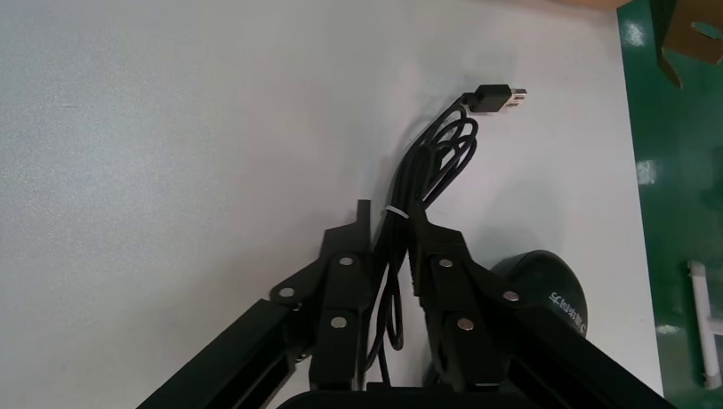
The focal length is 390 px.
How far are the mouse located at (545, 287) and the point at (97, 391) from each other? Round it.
8 inches.
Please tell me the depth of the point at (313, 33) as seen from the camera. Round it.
8 inches.
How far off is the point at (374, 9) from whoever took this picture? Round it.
8 inches.
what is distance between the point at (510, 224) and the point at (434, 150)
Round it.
3 inches.
